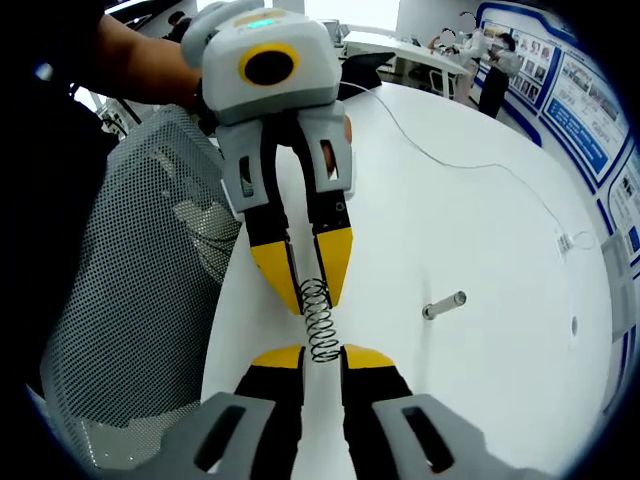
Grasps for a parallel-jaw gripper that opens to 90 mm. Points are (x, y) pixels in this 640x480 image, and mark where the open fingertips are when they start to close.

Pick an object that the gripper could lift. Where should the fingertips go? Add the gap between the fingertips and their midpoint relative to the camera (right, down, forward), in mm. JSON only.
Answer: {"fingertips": [[433, 320], [451, 293]], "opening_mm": 33, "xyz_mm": [107, 54, 162]}

